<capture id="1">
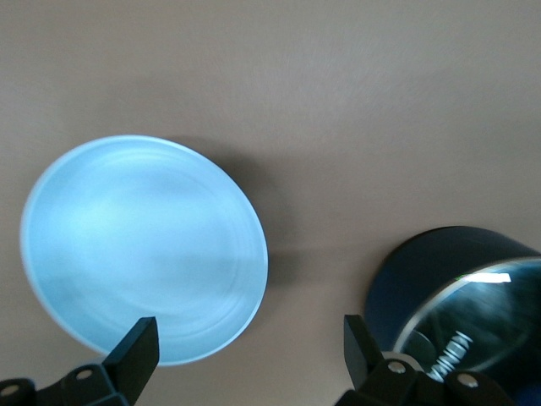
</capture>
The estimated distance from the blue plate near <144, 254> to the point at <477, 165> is 29.0 centimeters.
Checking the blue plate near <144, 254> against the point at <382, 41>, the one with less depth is the point at <382, 41>.
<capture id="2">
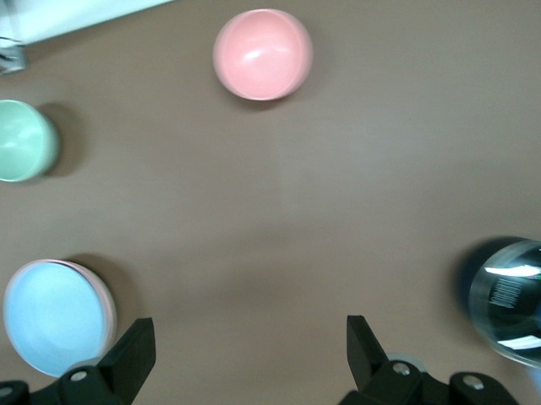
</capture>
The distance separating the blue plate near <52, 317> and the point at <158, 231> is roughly 23.9 centimeters.
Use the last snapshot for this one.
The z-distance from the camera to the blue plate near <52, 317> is 56.6 centimeters.
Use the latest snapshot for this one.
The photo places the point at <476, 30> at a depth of 50.0 centimeters.
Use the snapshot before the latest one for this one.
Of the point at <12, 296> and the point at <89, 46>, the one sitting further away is the point at <12, 296>.
